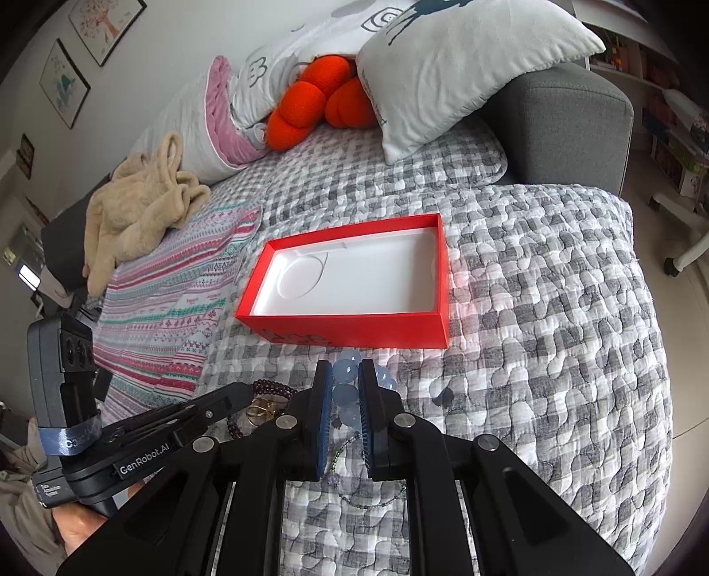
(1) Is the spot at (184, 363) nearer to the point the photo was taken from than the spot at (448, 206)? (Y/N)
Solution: N.
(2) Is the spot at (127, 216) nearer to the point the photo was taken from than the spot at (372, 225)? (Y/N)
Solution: N.
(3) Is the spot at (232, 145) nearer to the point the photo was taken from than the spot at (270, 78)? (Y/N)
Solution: N.
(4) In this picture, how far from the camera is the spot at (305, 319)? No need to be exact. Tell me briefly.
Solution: The spot at (305, 319) appears at a camera distance of 21 cm.
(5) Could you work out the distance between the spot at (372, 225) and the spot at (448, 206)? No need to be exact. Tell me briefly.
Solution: Straight-line distance, the spot at (372, 225) to the spot at (448, 206): 11 cm.
